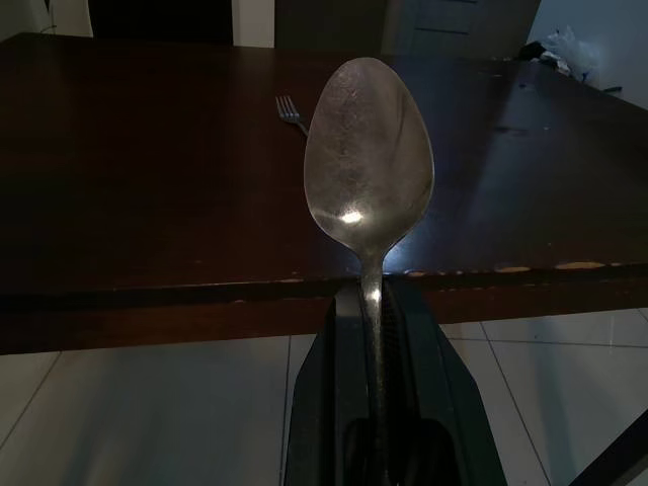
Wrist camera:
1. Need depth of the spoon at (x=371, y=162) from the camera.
Estimated at 5.0in.
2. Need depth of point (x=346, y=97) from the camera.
Estimated at 5.3in.
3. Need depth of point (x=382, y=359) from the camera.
Estimated at 3.3in.
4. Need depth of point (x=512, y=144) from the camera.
Estimated at 18.6in.
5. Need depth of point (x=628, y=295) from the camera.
Estimated at 12.4in.
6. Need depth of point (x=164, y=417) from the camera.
Estimated at 33.0in.
